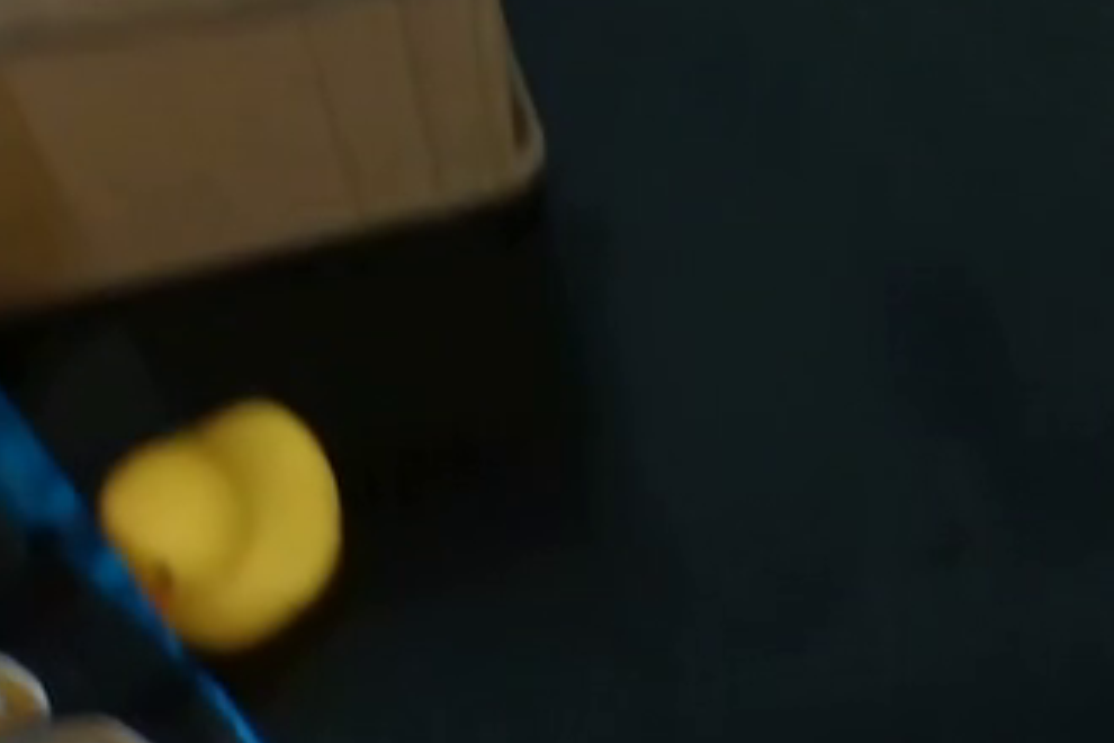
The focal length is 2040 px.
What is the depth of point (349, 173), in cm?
45.6
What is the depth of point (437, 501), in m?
0.442
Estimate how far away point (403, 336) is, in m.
0.464
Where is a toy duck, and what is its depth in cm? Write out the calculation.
Location: (227, 515)
Opposite edges: (142, 586), (326, 460)
Apparent span = √((326 - 142)² + (586 - 460)²) = 223 px
Physical span ≈ 4.6 cm
Depth = focal length × physical span / apparent span = 2040 × 4.6 / 223 = 42.1 cm
